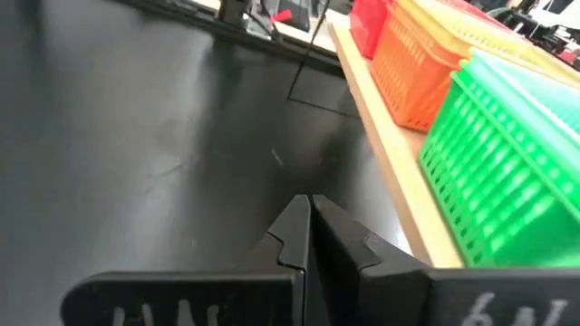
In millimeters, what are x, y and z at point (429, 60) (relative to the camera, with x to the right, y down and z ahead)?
(93, -68, 194)

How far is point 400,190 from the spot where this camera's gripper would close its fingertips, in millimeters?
82

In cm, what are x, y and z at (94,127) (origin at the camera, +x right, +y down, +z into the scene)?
(-20.8, -3.8, 31.6)

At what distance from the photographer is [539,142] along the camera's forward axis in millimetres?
111

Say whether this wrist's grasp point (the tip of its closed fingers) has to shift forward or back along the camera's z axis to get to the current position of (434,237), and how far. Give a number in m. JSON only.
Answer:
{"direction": "forward", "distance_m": 0.039}

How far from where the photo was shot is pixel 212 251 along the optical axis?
263 mm

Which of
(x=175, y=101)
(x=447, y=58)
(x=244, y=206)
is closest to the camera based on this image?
(x=447, y=58)

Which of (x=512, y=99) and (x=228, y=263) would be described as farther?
(x=228, y=263)

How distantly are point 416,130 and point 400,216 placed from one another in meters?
0.094

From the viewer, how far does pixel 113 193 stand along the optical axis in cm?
27.1

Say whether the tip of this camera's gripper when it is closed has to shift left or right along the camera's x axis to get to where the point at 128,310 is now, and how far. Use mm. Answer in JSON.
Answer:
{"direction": "left", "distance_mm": 30}

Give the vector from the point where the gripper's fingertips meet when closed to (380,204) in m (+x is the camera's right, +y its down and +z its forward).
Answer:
(0.109, 0.035, 0.274)

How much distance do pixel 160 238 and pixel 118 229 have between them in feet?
0.116

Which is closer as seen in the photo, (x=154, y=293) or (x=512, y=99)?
(x=154, y=293)

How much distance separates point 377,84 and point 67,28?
17.74 inches

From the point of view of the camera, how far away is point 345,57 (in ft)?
0.997

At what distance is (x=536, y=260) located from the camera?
11.2cm

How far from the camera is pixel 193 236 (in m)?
0.267

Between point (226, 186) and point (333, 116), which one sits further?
point (333, 116)

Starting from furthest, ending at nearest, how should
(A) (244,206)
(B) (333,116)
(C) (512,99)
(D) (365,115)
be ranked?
(B) (333,116), (A) (244,206), (D) (365,115), (C) (512,99)

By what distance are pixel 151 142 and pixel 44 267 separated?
155 millimetres

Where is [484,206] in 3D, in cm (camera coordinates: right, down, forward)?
(8.9, 2.0, 13.3)

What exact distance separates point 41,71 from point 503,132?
0.456 meters

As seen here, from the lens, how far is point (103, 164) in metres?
0.289

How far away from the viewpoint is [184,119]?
14.70 inches

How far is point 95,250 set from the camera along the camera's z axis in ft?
0.758

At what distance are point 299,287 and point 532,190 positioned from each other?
0.117 m
